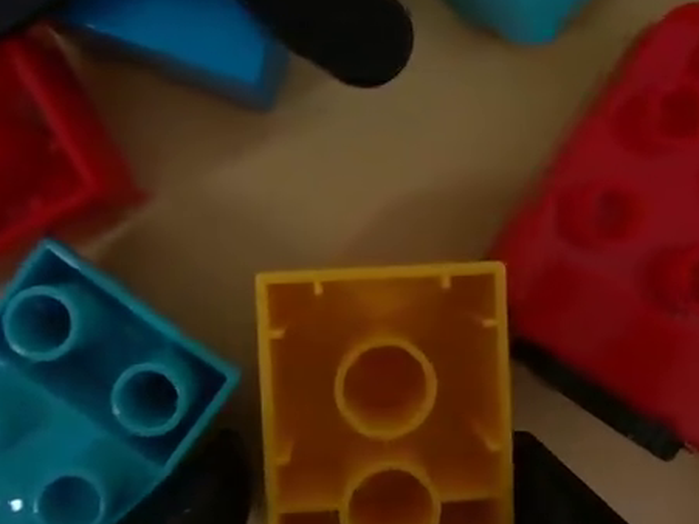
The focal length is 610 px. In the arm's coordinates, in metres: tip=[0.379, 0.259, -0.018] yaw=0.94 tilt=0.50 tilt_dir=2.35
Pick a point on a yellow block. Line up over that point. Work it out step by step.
Yellow block: at (386, 318)
Where the gripper would land: (372, 465)
Gap right in the picture ≈ 0.001 m
Gap up in the picture ≈ 0.024 m
Picture right, in the arm's axes = (cos(yaw), sin(yaw)) = (cos(0.94), sin(0.94)) = (0.590, 0.808)
Picture up, in the arm's axes = (-sin(yaw), cos(yaw)) = (-0.808, 0.590)
Move = gap right · picture right + gap up · picture up = 0.001 · (0.590, 0.808) + 0.024 · (-0.808, 0.590) = (-0.019, 0.015) m
Target = tip + move = (0.379, 0.259) + (-0.019, 0.015) = (0.360, 0.274) m
Length of the move = √((-0.019)² + 0.015²) = 0.024 m
Lined up to begin with (within 0.02 m)? 0.024 ≥ 0.02, so no
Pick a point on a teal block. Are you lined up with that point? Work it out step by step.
Teal block: at (39, 411)
Where the gripper would land: (372, 465)
Gap right in the picture ≈ -0.044 m
Gap up in the picture ≈ 0.013 m
Picture right, in the arm's axes = (cos(yaw), sin(yaw)) = (cos(0.94), sin(0.94)) = (0.590, 0.808)
Picture up, in the arm's axes = (-sin(yaw), cos(yaw)) = (-0.808, 0.590)
Move = gap right · picture right + gap up · picture up = -0.044 · (0.590, 0.808) + 0.013 · (-0.808, 0.590) = (-0.036, -0.028) m
Target = tip + move = (0.379, 0.259) + (-0.036, -0.028) = (0.343, 0.231) m
Length of the move = √((-0.036)² + (-0.028)²) = 0.046 m
Lined up (within 0.02 m)? 0.046 ≥ 0.02, so no
